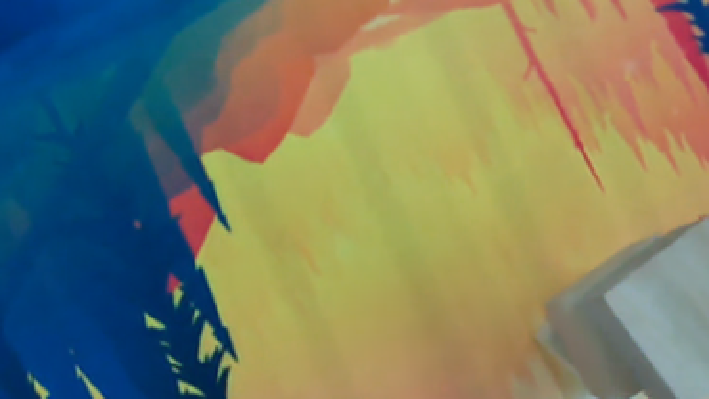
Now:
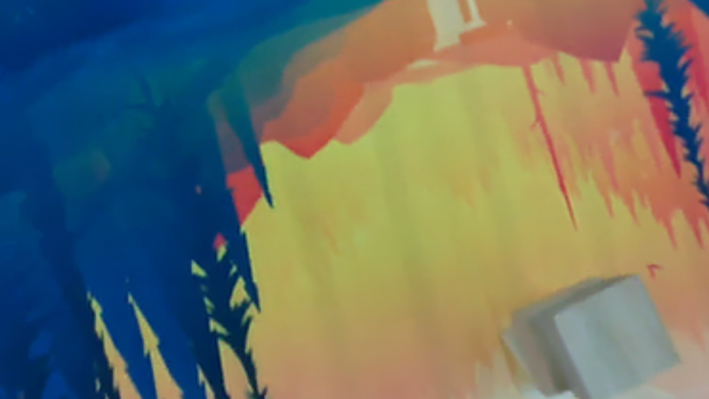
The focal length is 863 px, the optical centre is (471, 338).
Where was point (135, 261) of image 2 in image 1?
[76, 326]
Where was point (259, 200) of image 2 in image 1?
[212, 224]
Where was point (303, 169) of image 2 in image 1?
[259, 177]
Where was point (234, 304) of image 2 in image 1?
[204, 356]
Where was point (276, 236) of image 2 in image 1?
[241, 265]
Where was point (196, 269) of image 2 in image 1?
[151, 322]
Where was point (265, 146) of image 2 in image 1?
[208, 157]
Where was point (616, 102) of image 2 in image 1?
[624, 27]
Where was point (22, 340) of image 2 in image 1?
out of view
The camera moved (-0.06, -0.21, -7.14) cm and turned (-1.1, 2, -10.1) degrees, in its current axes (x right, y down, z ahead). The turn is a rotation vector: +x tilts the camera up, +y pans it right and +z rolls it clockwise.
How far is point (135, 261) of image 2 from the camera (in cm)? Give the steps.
Same point in image 1: (76, 326)
Lens distortion: small
Without the rotation = (76, 326) rotated by (1.1, -2, 10.1) degrees = (48, 236)
Disparity in x = 48 - 135 = -87 px
Pixels from centre = 48 - 471 = -423 px
Depth = (focal length · move right - pixels from centre · move ahead) / disparity = (863 · (-0.06) - (-423) · (-7.14)) / (-87) = (-51.78 - 3020.22) / (-87) = -3072 / (-87) = 35.3 cm
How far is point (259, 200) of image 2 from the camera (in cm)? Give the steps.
Same point in image 1: (212, 224)
Lens distortion: small
Without the rotation = (212, 224) rotated by (1.1, -2, 10.1) degrees = (204, 159)
Disparity in x = 204 - 259 = -55 px
Pixels from centre = 204 - 471 = -267 px
Depth = (focal length · move right - pixels from centre · move ahead) / disparity = (863 · (-0.06) - (-267) · (-7.14)) / (-55) = (-51.78 - 1906.38) / (-55) = -1958.16 / (-55) = 35.6 cm
